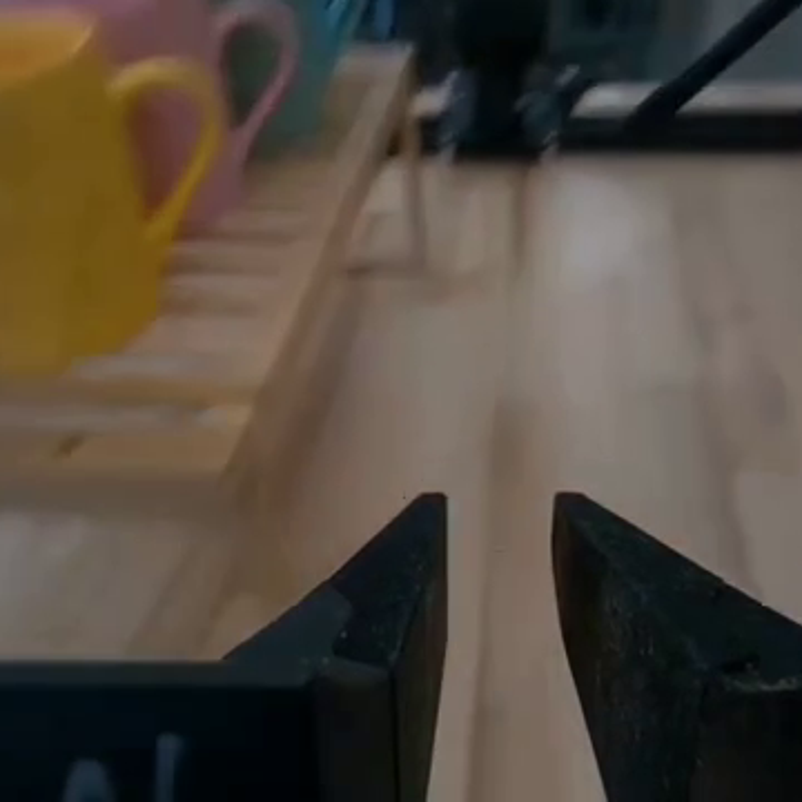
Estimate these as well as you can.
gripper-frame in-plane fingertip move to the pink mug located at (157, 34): left: 4.7 in, up: 3.8 in
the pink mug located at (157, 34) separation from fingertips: 10.1 in
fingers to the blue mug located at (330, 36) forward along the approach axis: 13.7 in
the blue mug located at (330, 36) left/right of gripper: left
